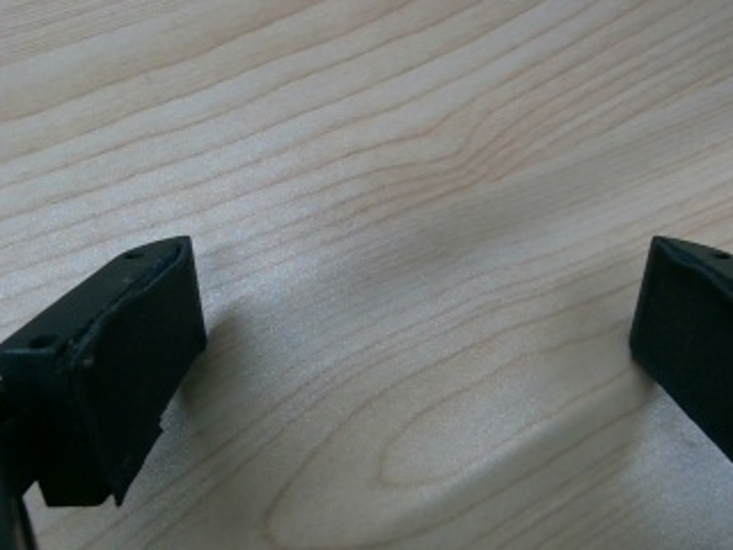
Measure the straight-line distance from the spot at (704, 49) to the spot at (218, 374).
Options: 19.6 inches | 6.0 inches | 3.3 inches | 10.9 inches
6.0 inches
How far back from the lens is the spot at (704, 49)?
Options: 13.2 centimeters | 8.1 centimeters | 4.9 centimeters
13.2 centimeters
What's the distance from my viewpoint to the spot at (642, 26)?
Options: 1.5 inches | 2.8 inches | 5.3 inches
5.3 inches
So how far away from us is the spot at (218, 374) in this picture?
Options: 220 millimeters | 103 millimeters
103 millimeters
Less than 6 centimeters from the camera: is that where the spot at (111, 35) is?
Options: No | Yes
No
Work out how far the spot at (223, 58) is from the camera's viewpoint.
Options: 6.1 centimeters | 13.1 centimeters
13.1 centimeters
